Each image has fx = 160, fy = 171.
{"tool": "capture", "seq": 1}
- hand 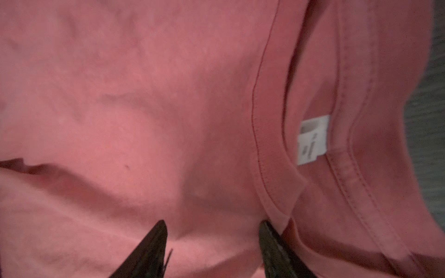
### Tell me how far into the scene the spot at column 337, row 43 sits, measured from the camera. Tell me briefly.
Estimated at 0.077 metres.

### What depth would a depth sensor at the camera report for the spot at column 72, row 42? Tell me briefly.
Around 0.105 metres.

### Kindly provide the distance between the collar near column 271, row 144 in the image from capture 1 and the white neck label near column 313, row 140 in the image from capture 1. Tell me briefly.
Estimated: 0.022 metres.

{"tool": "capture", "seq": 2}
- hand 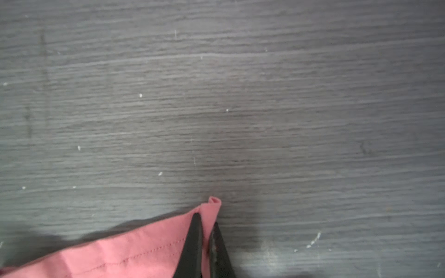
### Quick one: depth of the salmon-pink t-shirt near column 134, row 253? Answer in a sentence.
I'd estimate 0.094 metres.

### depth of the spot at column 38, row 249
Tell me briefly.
0.098 metres.

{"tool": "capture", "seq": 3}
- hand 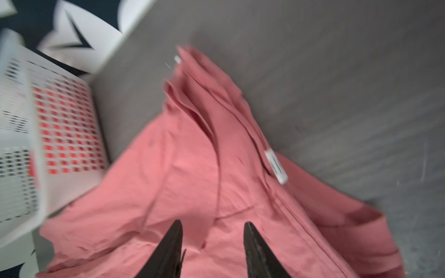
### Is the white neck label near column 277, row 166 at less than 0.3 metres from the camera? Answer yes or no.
Yes

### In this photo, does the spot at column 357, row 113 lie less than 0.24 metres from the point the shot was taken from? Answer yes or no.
Yes

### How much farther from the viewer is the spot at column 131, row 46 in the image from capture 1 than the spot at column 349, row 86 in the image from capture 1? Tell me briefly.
Around 0.021 metres deeper.

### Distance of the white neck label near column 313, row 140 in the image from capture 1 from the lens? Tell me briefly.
Roughly 0.090 metres.

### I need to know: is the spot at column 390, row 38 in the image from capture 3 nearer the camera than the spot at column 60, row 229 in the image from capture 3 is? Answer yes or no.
Yes

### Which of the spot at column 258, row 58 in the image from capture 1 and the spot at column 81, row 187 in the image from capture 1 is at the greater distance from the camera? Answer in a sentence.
The spot at column 81, row 187 in the image from capture 1 is further.

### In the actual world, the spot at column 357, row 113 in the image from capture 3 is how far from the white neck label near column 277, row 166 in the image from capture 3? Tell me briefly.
Around 0.077 metres, point to point.

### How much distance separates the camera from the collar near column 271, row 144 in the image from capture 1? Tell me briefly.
Estimated at 0.095 metres.

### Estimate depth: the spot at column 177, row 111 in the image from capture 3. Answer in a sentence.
That's 0.195 metres.

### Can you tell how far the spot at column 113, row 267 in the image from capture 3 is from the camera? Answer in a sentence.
It's 0.281 metres away.

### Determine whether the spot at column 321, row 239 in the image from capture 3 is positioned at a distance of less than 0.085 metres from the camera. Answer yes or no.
No

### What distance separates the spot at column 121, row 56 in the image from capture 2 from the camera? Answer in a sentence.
It's about 0.094 metres away.

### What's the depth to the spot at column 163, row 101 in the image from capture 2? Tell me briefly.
About 0.095 metres.

